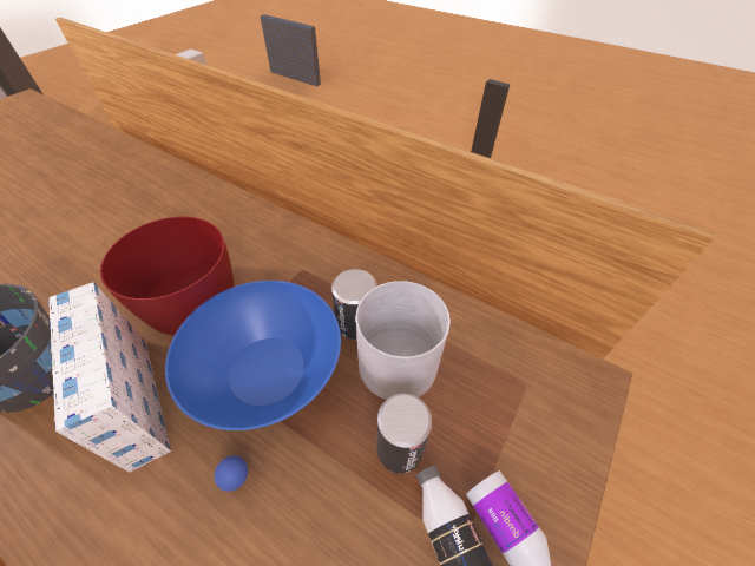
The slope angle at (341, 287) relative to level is 1 deg.
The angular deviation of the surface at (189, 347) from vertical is 35 deg.
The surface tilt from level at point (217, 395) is 45 deg.
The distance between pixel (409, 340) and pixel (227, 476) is 33.9 centimetres.
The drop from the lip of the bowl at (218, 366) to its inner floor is 7.8 centimetres.
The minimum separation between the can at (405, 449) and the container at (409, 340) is 3.9 centimetres.
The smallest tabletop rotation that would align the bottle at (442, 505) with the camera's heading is 21 deg.
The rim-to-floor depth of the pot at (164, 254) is 11.5 centimetres.
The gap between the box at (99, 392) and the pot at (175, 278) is 1.1 centimetres.
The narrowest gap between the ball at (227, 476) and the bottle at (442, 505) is 22.6 centimetres.
